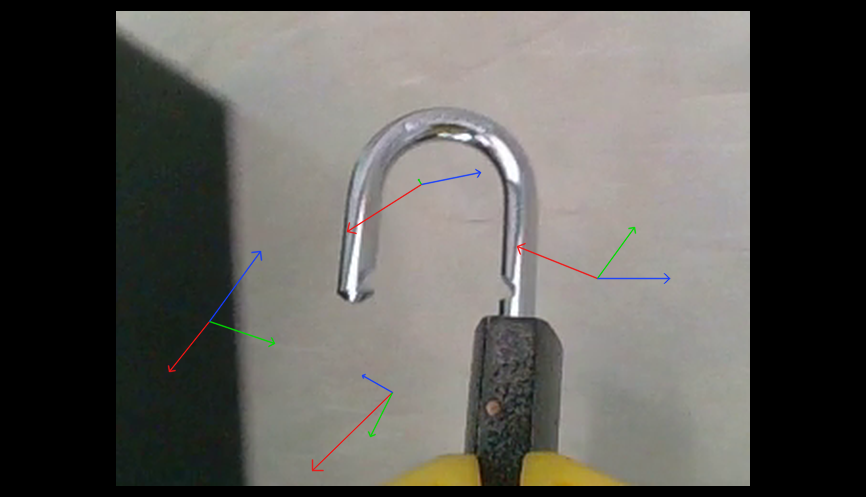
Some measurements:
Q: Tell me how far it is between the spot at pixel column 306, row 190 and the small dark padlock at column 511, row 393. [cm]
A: 11.4 cm
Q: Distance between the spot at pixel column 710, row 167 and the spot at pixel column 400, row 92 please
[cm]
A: 8.1 cm
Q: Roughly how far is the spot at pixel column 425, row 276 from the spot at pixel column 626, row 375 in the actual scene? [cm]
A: 5.1 cm
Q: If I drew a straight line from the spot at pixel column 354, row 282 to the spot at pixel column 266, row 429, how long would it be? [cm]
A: 8.3 cm
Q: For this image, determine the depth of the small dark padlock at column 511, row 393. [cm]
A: 9.4 cm
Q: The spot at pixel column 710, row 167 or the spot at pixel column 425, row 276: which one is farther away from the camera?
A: the spot at pixel column 425, row 276
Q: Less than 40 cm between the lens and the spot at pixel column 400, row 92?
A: yes
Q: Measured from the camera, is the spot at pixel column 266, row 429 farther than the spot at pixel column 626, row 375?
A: yes
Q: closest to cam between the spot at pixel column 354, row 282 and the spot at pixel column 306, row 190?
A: the spot at pixel column 354, row 282
